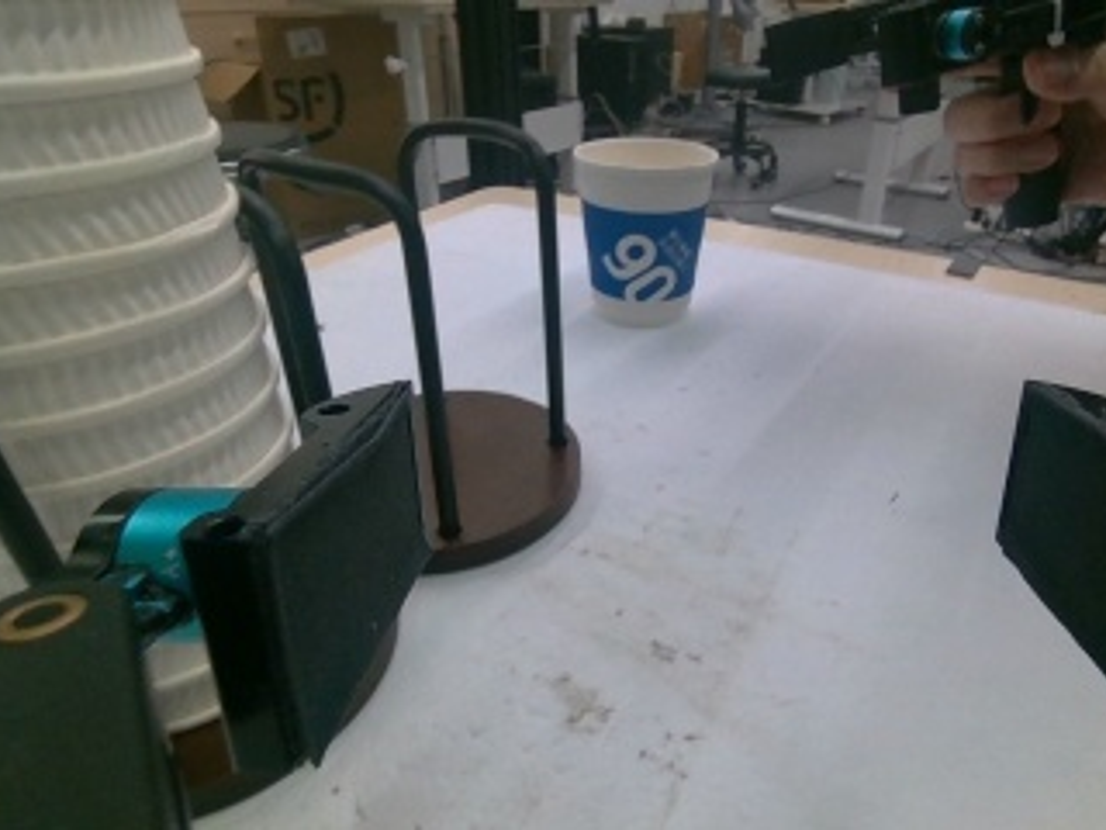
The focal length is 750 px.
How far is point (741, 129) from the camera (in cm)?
335.1
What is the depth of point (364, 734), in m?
0.201
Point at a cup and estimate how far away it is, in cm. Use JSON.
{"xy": [644, 226], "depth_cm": 39.5}
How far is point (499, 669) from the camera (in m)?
0.222
